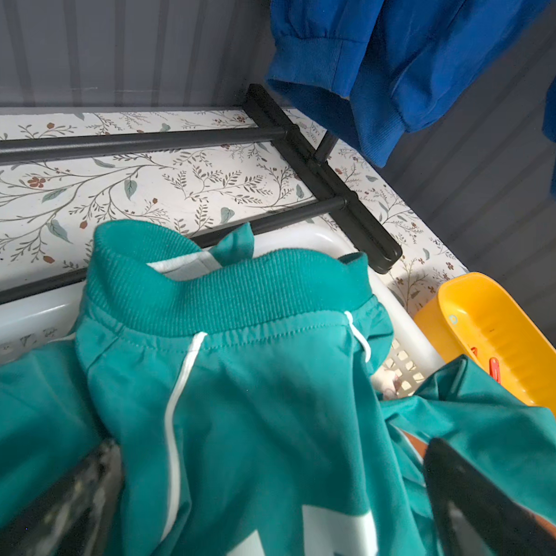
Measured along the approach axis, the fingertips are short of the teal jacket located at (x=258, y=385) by 0.039 metres.
